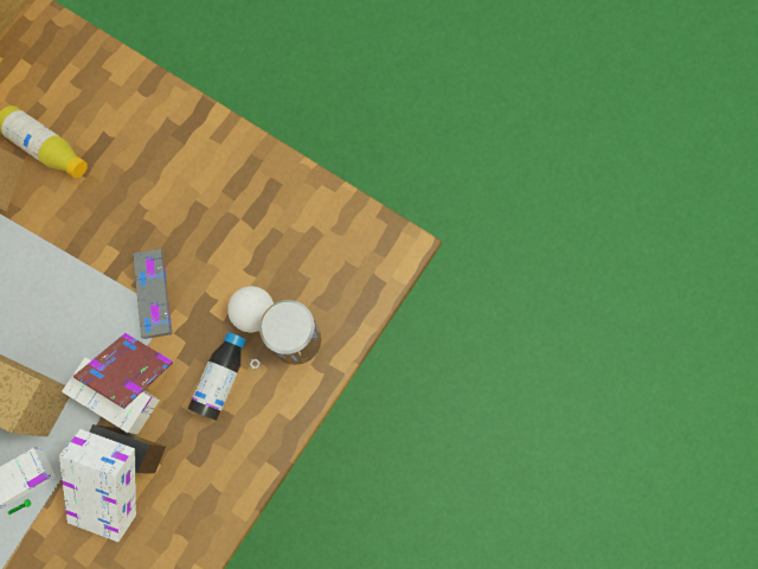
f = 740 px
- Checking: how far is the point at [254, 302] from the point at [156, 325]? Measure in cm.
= 15.9
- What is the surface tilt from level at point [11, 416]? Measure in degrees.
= 1
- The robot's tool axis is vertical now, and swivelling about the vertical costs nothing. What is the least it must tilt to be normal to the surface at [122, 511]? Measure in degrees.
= 89
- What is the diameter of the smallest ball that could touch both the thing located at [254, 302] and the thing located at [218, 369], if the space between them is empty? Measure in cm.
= 1.0
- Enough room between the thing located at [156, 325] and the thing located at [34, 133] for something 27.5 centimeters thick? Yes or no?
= no
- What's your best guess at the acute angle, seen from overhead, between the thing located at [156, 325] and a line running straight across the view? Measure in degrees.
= 80
